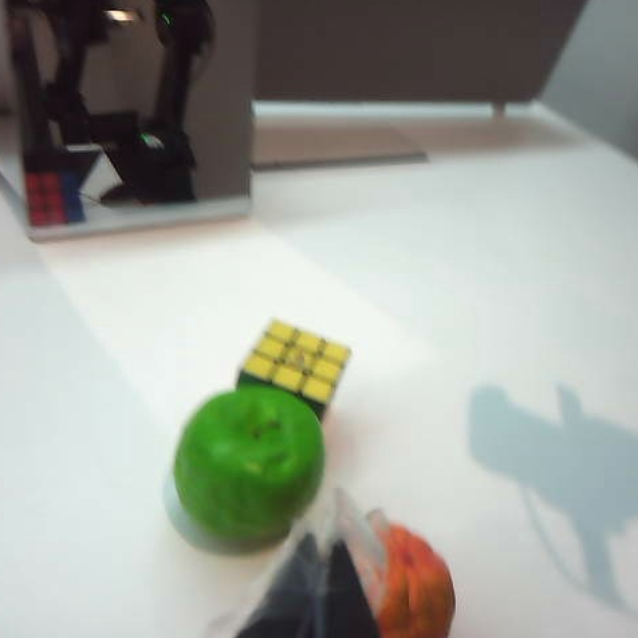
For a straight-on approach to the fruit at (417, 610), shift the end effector 2.4cm right and 16.0cm down.
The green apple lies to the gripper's left.
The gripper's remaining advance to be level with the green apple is 16.6cm.
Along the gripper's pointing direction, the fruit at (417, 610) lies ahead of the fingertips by 10.6cm.
